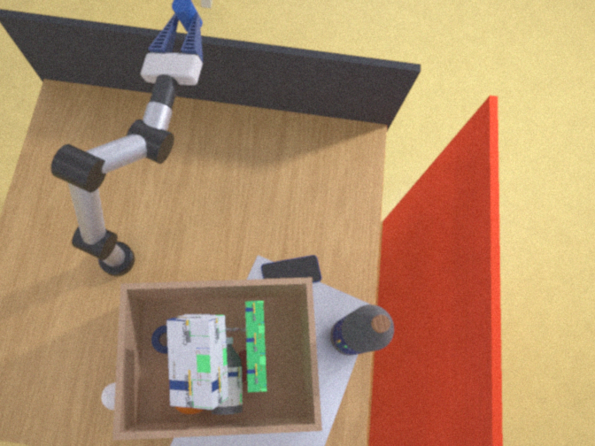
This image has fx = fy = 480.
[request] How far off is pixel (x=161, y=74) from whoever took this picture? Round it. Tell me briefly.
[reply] It's about 90 cm away.
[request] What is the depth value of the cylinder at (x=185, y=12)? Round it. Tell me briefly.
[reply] I'd say 93 cm.
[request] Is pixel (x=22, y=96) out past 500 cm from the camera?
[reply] No
